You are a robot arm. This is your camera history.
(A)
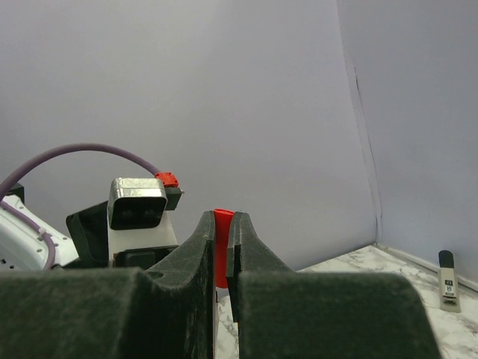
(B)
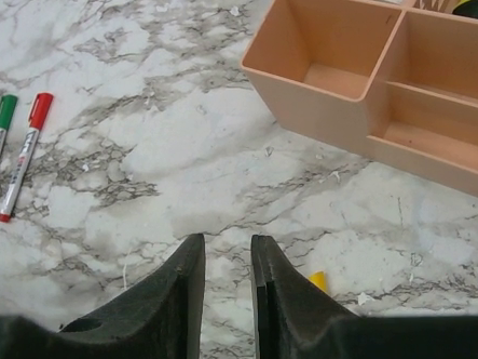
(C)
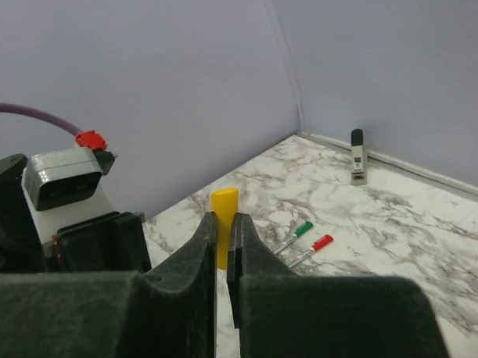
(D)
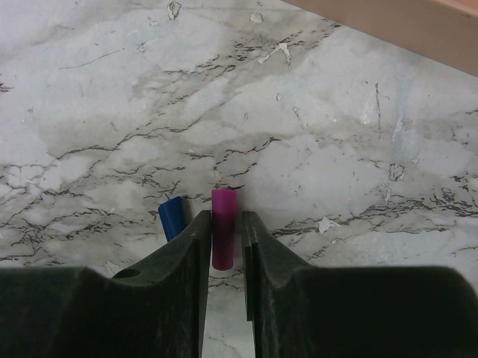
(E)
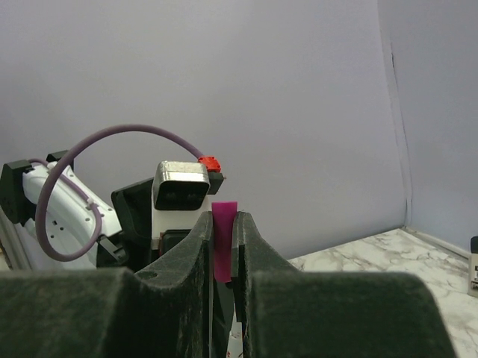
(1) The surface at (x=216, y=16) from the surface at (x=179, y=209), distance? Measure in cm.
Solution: About 59.0 cm apart.
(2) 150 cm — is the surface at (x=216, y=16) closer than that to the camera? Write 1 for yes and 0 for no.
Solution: 1
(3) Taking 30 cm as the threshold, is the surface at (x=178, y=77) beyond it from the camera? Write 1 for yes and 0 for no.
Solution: 1
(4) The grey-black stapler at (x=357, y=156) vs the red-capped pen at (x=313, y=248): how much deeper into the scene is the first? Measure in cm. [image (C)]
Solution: Around 12.9 cm, I think.
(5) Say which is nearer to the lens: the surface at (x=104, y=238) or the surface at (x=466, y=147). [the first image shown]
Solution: The surface at (x=104, y=238) is nearer the lens.
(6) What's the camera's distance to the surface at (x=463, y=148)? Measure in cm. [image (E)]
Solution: It's 64.9 cm away.
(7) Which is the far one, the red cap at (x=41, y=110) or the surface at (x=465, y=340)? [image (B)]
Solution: The red cap at (x=41, y=110) is further away.
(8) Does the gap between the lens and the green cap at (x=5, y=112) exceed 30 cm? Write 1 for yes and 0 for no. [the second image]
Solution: 1
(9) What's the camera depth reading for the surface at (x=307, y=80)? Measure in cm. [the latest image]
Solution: Estimated at 75.7 cm.
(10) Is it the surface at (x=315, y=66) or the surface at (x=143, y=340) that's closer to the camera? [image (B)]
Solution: It looks like the surface at (x=143, y=340) is nearer.
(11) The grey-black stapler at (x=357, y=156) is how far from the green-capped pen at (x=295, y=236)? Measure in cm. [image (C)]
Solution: It comes to 23.5 cm.
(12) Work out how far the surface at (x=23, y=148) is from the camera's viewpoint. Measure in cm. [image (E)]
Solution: Approximately 66.9 cm.
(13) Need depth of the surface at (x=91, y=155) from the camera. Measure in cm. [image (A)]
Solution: Somewhere near 66.3 cm.
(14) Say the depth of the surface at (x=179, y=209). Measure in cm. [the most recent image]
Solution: Looks like 26.0 cm.
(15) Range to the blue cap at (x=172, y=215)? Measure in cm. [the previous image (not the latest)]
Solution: 15.1 cm, roughly.
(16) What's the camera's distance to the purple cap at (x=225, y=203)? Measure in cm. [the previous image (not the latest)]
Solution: 14.4 cm, roughly.
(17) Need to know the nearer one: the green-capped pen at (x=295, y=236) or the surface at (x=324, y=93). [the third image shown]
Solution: The green-capped pen at (x=295, y=236) is closest.
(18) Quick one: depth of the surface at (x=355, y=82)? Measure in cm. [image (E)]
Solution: Roughly 78.3 cm from the viewpoint.
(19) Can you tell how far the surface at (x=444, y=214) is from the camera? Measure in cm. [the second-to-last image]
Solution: Roughly 14.5 cm.
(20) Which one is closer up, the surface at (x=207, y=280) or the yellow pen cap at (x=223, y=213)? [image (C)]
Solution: The surface at (x=207, y=280), it seems.
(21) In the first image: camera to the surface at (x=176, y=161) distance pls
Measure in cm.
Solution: Approximately 72.2 cm.
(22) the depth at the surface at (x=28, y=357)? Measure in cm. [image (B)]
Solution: Approximately 3.4 cm.
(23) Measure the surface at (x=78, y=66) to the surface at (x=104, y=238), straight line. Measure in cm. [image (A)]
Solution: Somewhere around 50.7 cm.
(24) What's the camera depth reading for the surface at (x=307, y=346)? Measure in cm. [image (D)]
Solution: 3.5 cm.
